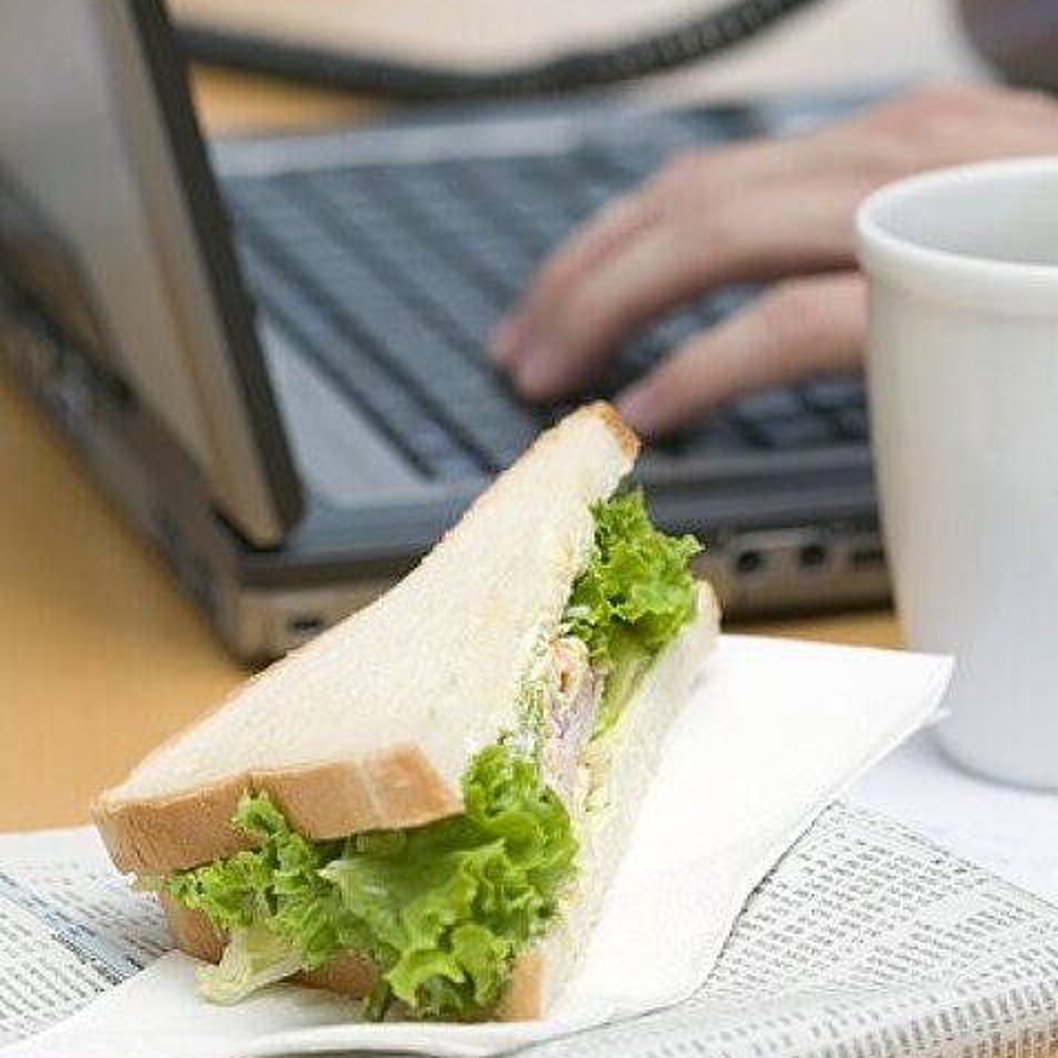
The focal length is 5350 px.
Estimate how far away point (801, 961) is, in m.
0.794
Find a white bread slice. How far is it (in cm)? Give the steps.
Location: (593, 835)
Opposite edges: (344, 997), (717, 639)
Size in pixels = sqrt((717 - 344)**2 + (997 - 639)**2) = 517 px
Physical size ~ 7.9 cm
Distance from the camera = focal length * physical size / size in pixels = 5350 * 7.9 / 517 = 81.8 cm
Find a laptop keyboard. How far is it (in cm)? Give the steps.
Location: (455, 278)
Opposite edges: (236, 225), (866, 420)
Size in pixels = sqrt((866 - 236)**2 + (420 - 225)**2) = 659 px
Physical size ~ 13.5 cm
Distance from the camera = focal length * physical size / size in pixels = 5350 * 13.5 / 659 = 109.6 cm
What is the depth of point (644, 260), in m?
1.015
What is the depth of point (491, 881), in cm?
77.0
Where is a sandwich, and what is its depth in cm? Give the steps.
Location: (435, 757)
Opposite edges: (200, 985), (688, 537)
Size in pixels = sqrt((688 - 200)**2 + (985 - 537)**2) = 662 px
Physical size ~ 9.8 cm
Distance from the camera = focal length * physical size / size in pixels = 5350 * 9.8 / 662 = 79.2 cm
